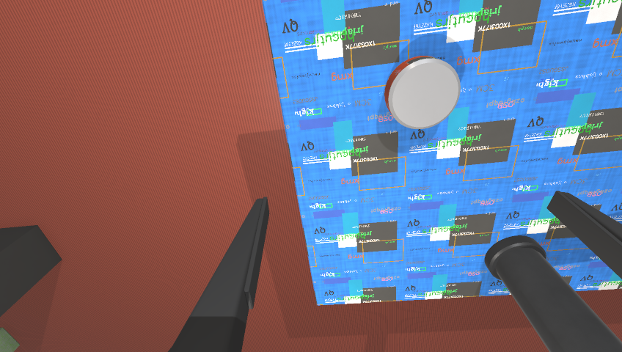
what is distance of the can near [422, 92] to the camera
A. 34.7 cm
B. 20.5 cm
A
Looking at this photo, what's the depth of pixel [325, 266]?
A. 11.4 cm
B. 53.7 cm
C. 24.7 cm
B
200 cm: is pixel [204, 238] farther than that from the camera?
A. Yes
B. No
B
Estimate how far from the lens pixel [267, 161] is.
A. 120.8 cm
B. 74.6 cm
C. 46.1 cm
A
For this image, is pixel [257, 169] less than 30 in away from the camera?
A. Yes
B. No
B
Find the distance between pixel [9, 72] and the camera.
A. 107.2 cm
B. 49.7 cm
A
